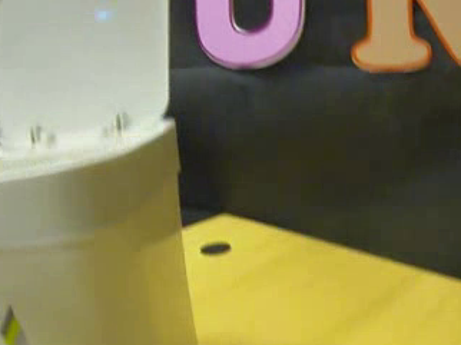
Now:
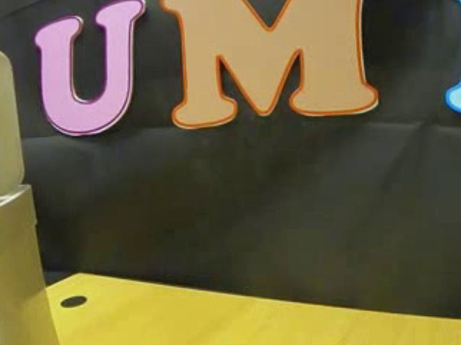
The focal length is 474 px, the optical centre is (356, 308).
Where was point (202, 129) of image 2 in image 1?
[387, 73]
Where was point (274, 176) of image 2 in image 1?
out of view
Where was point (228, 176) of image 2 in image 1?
[415, 129]
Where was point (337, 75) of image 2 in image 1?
out of view
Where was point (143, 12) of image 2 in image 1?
out of view
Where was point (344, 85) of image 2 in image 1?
out of view
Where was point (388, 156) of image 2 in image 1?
out of view
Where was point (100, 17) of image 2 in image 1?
out of view
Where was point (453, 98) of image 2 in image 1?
out of view
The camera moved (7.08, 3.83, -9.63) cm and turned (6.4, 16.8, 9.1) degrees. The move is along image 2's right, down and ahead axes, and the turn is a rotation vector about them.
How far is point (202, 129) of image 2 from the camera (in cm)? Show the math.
Match in image 1: (387, 73)
Lens distortion: too large to triangulate
Depth ~ 75.8 cm
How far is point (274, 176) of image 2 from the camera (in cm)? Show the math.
Match in image 1: out of view, so can't triangulate
Depth ~ 77.0 cm
